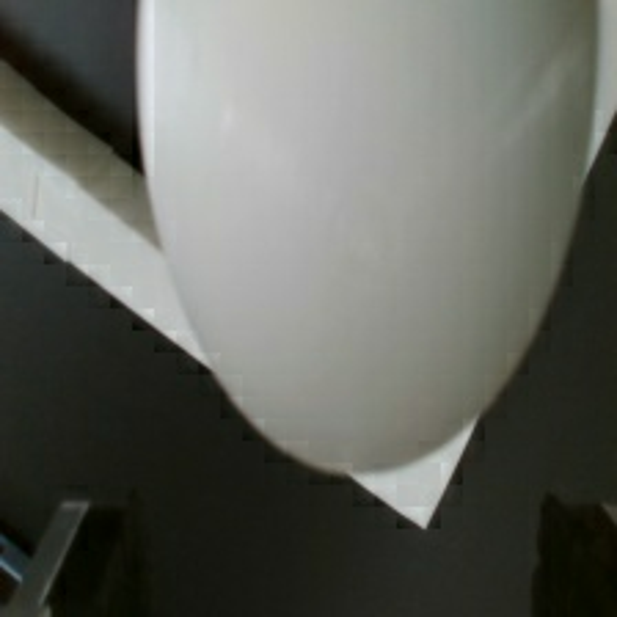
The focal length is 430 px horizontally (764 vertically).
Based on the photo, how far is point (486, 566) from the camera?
241 millimetres

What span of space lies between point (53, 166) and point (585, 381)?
24.0 centimetres

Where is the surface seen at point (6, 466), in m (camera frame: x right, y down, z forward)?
(-0.174, 0.052, 0.247)

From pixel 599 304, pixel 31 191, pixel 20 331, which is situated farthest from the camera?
pixel 20 331

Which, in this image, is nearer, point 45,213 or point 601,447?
point 45,213

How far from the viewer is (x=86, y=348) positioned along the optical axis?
0.224 meters

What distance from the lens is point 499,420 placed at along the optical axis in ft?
0.714

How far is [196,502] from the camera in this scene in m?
0.243

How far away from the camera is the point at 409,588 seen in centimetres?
24.8

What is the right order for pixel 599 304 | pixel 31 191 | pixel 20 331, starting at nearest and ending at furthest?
pixel 31 191
pixel 599 304
pixel 20 331

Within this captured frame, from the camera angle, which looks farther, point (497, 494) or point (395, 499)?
point (497, 494)

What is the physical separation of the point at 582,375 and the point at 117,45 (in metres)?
0.228

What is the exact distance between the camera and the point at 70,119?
0.192 meters

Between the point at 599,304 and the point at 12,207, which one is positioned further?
the point at 599,304

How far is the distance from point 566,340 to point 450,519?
0.077 meters

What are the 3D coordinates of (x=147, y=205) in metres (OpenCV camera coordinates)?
(-0.071, -0.024, 0.186)

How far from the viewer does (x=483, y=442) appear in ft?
0.727

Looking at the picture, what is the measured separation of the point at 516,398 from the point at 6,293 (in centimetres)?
25.5

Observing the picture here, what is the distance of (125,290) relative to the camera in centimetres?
17.7

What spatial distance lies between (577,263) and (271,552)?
176mm

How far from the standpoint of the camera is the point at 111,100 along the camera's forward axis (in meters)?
0.191

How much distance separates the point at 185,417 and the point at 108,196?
81 mm

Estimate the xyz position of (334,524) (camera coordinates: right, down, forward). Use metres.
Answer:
(0.012, 0.069, 0.240)
